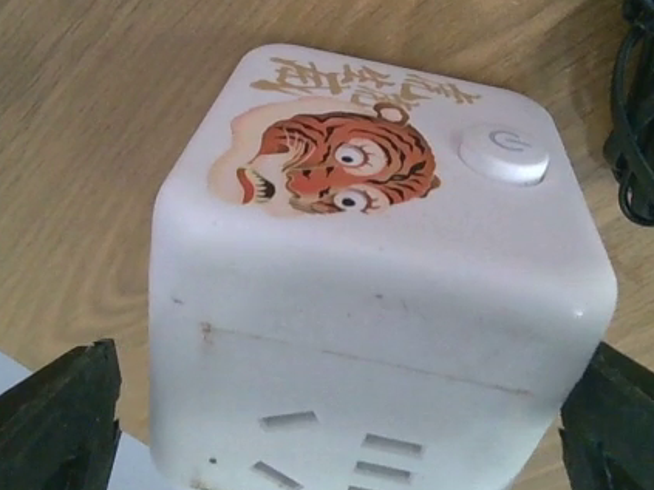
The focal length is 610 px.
The distance separating the tiger cube socket from the fingertips is 35 millimeters.
